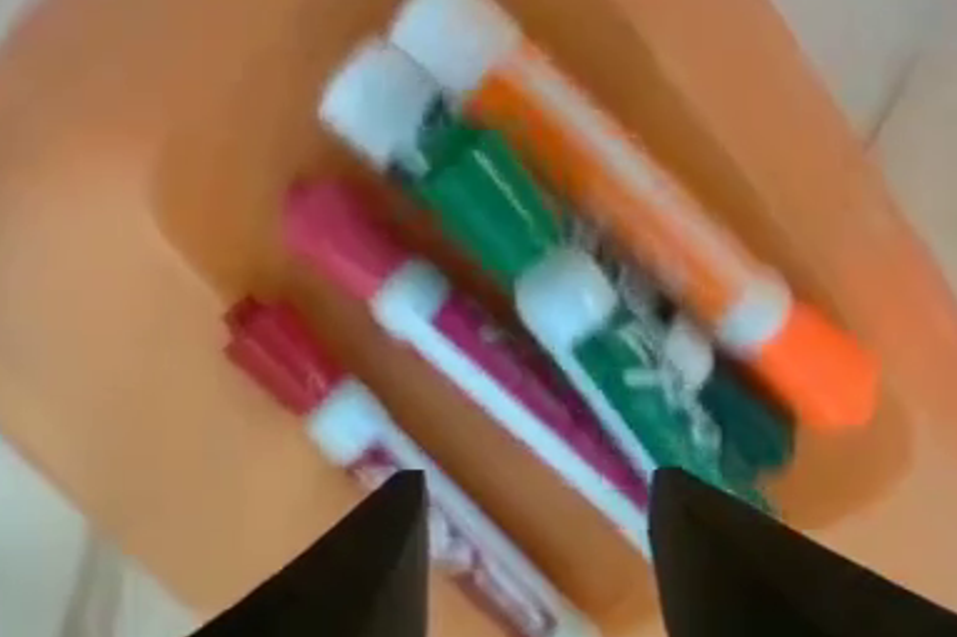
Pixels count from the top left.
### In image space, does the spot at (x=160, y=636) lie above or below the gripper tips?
below

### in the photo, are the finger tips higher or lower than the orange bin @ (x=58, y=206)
lower

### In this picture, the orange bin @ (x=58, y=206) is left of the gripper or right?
left

